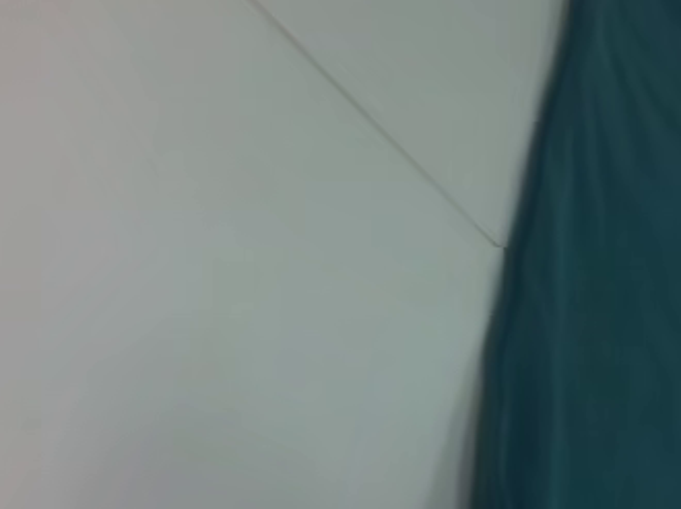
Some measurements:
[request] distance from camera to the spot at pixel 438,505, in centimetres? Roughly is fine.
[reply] 27cm
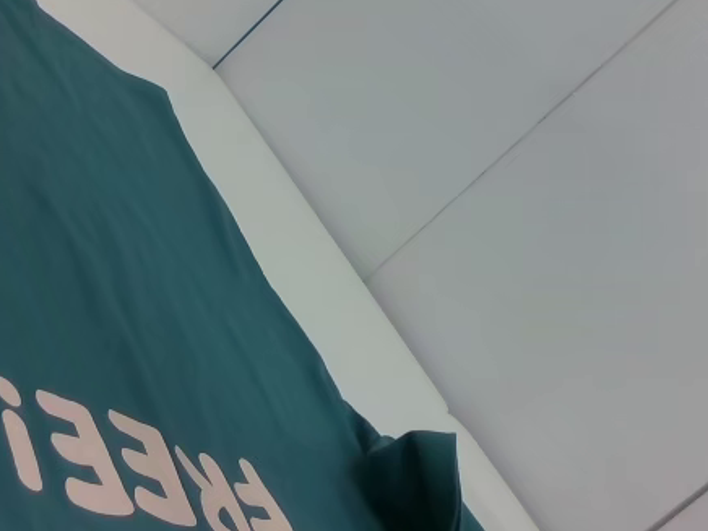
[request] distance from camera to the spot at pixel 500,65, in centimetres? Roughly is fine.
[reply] 107cm
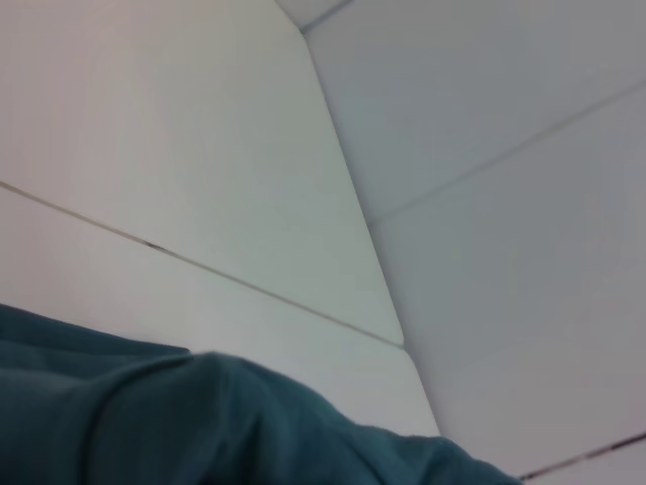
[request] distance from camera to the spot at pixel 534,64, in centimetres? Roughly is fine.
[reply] 81cm
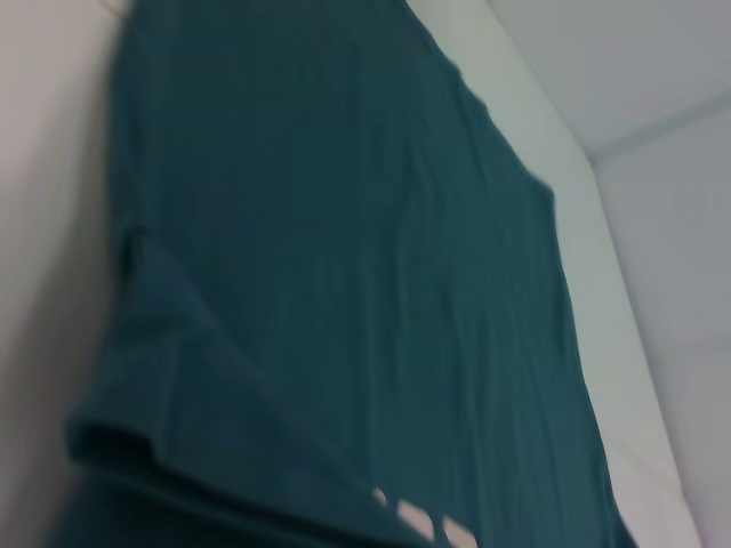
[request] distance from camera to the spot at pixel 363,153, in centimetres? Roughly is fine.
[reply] 43cm
